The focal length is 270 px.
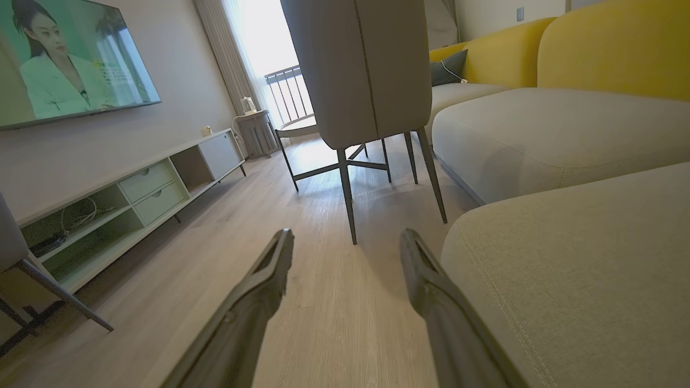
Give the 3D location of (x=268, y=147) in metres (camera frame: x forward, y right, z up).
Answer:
(3.647, -1.041, 0.624)

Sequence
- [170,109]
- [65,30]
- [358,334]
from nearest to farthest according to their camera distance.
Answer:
1. [358,334]
2. [65,30]
3. [170,109]

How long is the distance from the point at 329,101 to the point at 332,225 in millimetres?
645

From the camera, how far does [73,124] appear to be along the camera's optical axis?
5.496 feet

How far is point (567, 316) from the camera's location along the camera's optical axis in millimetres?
269

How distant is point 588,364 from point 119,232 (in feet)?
6.714

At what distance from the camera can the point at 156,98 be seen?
235.4 centimetres

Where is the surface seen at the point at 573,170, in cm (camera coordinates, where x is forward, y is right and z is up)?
(58.2, 51.1, 5.0)

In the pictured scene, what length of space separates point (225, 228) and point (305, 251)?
30.42 inches

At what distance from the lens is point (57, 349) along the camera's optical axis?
1019 millimetres

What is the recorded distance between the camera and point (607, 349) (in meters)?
0.230

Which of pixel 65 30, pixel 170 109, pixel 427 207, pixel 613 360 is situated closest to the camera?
pixel 613 360

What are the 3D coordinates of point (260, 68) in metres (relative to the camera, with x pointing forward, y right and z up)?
(3.693, -1.172, 1.734)

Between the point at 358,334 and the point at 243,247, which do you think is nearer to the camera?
the point at 358,334

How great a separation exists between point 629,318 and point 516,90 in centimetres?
133.6

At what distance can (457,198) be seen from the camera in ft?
4.052

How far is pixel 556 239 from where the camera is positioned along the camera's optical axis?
0.359 metres

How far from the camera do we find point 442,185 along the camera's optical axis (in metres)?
1.404

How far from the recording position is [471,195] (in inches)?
45.39

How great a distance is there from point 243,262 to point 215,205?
3.685 feet

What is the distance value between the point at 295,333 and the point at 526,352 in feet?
2.184

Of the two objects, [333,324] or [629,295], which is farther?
[333,324]

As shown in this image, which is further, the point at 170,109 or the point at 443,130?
the point at 170,109
